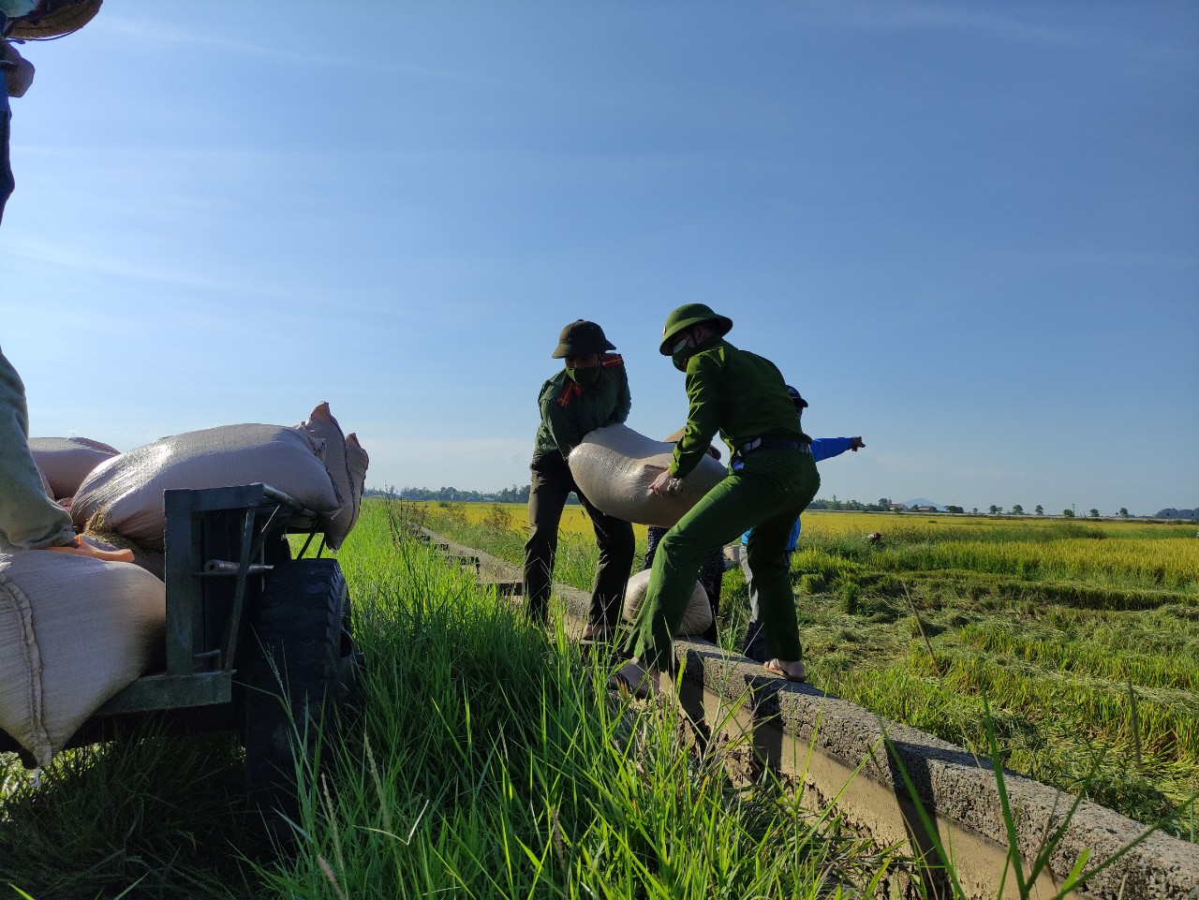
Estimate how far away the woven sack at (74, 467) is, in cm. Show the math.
Endpoints: (31, 452), (119, 452)
Real size ≈ 34.8 cm
Apparent size = 119 - 31 = 88 px
Focal length ≈ 780 px
Distance from the camera = focal length * real size / apparent size = 780 * 34.8 / 88 = 308.5 cm
